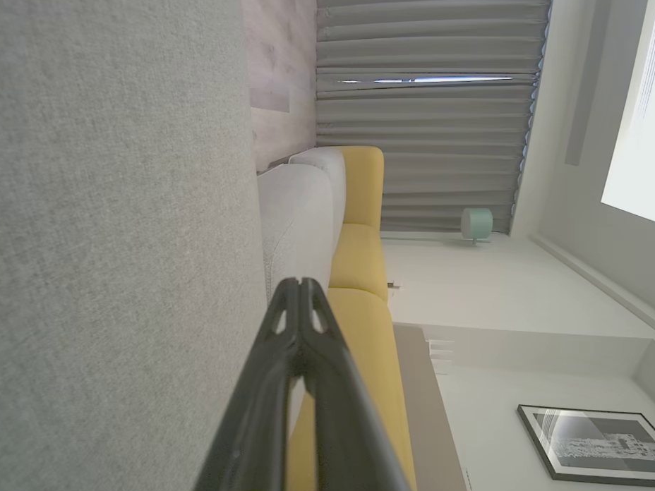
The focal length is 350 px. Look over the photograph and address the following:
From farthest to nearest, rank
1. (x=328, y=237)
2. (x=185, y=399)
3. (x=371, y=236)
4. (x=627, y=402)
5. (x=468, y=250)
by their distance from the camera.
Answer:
1. (x=468, y=250)
2. (x=371, y=236)
3. (x=627, y=402)
4. (x=328, y=237)
5. (x=185, y=399)

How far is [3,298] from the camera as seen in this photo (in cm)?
9.8

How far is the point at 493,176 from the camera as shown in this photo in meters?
3.540

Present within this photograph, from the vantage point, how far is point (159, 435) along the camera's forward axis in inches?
7.07

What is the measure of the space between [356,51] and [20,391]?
372.3cm

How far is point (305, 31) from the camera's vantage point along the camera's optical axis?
8.877 ft

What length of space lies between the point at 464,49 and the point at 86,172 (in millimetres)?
3798

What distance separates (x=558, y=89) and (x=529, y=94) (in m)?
0.232

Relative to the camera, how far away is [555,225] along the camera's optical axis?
3.351 metres

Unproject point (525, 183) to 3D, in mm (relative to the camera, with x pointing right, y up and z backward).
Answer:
(1906, 594, -3493)

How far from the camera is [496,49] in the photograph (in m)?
3.216

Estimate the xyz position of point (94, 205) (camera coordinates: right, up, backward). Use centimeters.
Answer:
(-9.7, 1.7, -13.5)

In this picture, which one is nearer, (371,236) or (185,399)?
(185,399)

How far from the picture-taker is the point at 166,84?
0.614 feet

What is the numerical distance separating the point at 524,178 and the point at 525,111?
61.3cm

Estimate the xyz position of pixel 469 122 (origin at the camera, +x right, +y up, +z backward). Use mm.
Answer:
(1332, 1165, -3411)

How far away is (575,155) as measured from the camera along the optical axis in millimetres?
3137

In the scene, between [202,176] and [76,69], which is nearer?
[76,69]

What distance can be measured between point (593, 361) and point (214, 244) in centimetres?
245.1

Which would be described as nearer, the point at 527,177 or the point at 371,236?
the point at 371,236

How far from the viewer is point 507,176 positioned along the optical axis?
353.8 cm

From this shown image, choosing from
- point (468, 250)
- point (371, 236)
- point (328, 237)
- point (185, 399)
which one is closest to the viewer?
point (185, 399)

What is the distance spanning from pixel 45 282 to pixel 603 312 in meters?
2.799
